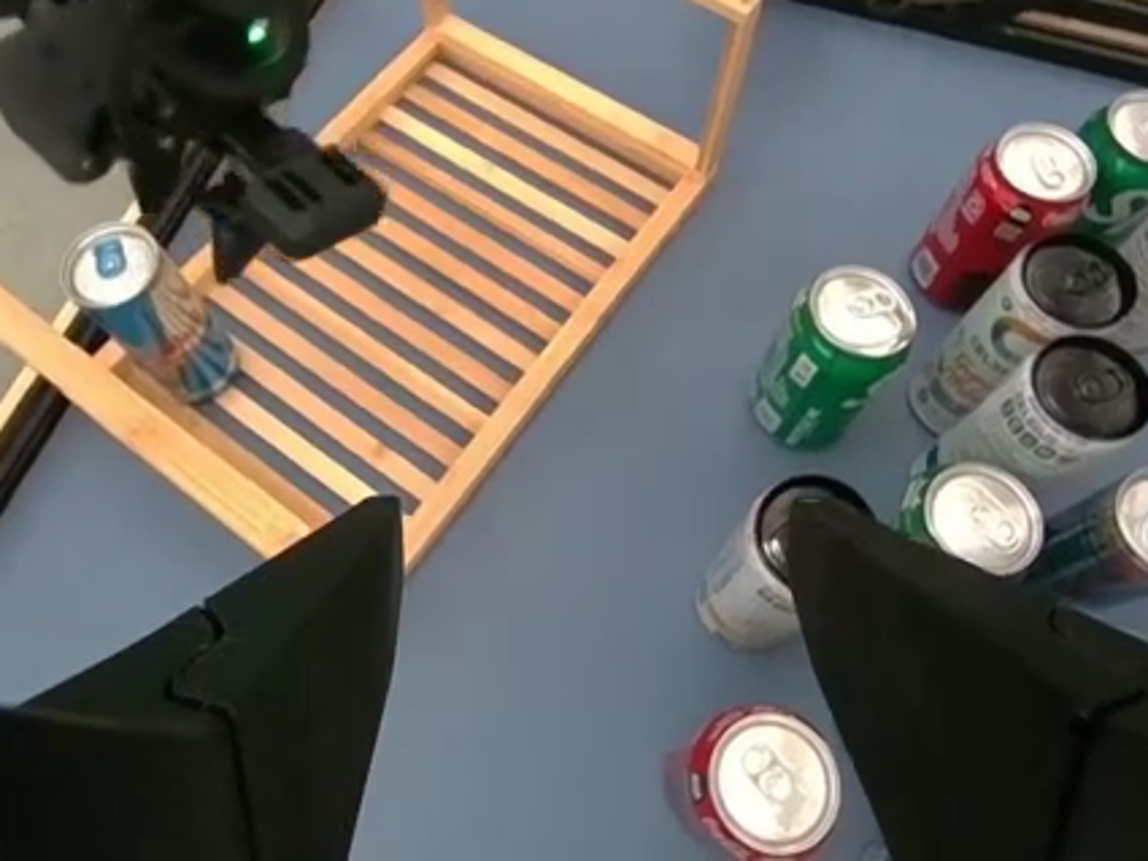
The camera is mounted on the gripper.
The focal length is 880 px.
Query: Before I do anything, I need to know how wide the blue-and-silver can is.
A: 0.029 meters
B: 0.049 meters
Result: B
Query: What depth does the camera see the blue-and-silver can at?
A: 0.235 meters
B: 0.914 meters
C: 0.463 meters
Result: C
